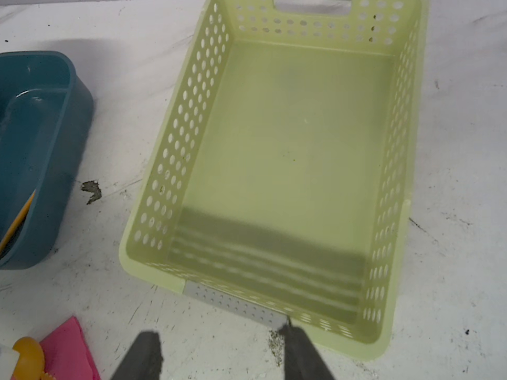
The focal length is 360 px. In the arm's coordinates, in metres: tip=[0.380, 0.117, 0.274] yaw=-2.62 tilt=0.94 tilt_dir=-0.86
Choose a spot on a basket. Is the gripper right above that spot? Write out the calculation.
Basket: at (272, 210)
Spot straight below the gripper: (285, 333)
Gap right in the image ≈ -0.002 m
Gap up in the image ≈ 0.104 m
Image right, in the arm's axes = (cos(yaw), sin(yaw)) = (cos(-2.62), sin(-2.62)) = (-0.867, -0.498)
Image up, in the arm's axes = (-sin(yaw), cos(yaw)) = (0.498, -0.867)
Move = gap right × image right + gap up × image up = -0.002 × (-0.867, -0.498) + 0.104 × (0.498, -0.867) = (0.054, -0.089) m
Goal = tip + move = (0.380, 0.117) + (0.054, -0.089) = (0.434, 0.028) m
Length of the move = √(0.054² + (-0.089)²) = 0.104 m
Lined up (within 0.02 m)? 0.104 ≥ 0.02, so no
